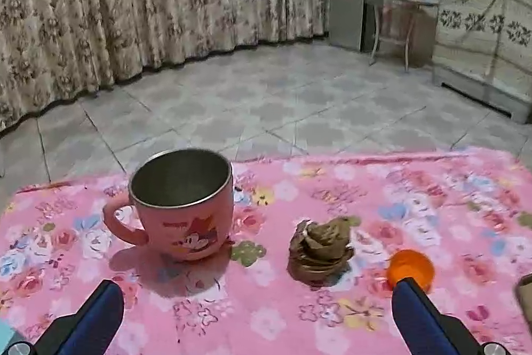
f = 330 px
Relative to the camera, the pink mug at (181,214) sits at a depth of 217mm.
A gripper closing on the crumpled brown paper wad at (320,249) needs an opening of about 51mm.
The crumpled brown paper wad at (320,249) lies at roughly 234mm from the camera.
